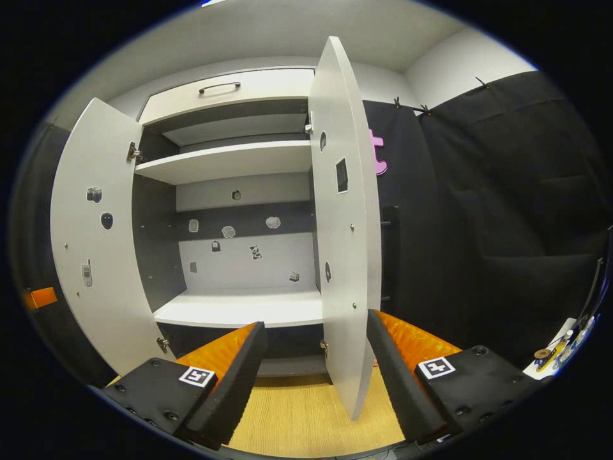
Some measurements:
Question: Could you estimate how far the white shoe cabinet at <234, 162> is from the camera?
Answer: 232 mm

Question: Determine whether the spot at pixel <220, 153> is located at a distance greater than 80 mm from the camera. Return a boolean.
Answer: true

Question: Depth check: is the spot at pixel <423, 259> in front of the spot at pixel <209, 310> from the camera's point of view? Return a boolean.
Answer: false

